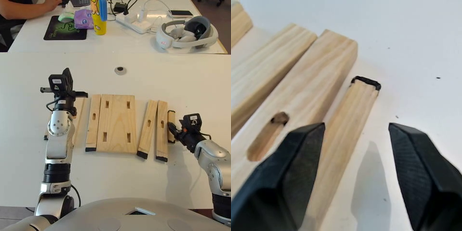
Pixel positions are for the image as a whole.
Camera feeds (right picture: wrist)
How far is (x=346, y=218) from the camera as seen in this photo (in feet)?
0.30

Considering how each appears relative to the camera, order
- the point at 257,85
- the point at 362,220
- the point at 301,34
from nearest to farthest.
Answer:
the point at 362,220 → the point at 257,85 → the point at 301,34

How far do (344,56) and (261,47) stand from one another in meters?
0.07

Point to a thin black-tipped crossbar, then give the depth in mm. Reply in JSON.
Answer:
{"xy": [351, 114], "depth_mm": 120}

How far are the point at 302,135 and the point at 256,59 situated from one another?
95mm

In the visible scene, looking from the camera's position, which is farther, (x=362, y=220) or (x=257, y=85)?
(x=257, y=85)

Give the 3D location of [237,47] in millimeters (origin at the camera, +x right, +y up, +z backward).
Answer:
(-116, 72, -164)

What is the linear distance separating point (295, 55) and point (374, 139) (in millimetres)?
99

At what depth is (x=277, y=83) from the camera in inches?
4.84

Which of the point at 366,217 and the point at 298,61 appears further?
the point at 298,61

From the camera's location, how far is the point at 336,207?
94mm

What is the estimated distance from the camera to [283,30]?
0.485ft

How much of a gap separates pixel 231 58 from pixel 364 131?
15.5 centimetres

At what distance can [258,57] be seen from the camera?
0.13m

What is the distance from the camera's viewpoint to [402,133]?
75mm

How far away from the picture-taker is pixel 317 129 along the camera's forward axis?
0.296 ft

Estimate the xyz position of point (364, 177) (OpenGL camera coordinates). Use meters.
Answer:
(0.013, -0.044, -0.100)

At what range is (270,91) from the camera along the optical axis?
120 millimetres
